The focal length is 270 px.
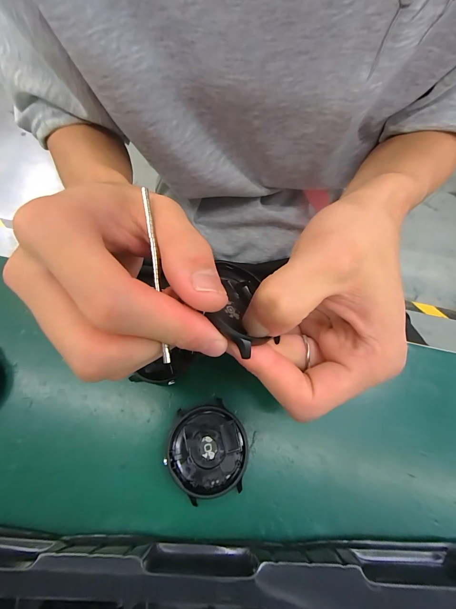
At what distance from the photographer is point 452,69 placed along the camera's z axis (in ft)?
0.667

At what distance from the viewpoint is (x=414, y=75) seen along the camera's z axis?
0.219 meters

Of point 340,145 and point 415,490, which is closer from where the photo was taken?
point 415,490

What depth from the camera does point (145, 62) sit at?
0.221m

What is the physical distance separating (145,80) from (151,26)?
34mm

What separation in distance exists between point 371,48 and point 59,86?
26.8cm

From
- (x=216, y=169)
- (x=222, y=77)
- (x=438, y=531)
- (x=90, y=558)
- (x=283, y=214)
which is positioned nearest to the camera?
(x=90, y=558)

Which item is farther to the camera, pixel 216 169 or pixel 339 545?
pixel 216 169

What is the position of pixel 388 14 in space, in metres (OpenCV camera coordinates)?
(0.103, -0.185, 0.172)

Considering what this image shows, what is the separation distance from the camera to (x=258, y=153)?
0.284m

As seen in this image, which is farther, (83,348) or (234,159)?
(234,159)

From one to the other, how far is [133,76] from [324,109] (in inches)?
6.40

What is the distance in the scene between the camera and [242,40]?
0.624ft

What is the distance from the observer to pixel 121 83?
0.221 metres

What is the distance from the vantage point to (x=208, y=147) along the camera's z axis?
289mm

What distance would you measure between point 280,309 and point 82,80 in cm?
28.3

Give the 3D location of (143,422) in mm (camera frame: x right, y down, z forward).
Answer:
(-51, 72, 163)

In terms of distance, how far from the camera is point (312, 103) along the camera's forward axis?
0.230 m

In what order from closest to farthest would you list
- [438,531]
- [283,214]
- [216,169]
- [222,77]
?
[438,531] → [222,77] → [216,169] → [283,214]

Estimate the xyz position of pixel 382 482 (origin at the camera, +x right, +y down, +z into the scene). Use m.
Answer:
(0.088, 0.101, 0.154)

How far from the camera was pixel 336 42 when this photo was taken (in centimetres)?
19.0

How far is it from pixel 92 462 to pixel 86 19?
0.979 feet

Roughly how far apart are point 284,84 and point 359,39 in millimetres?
55
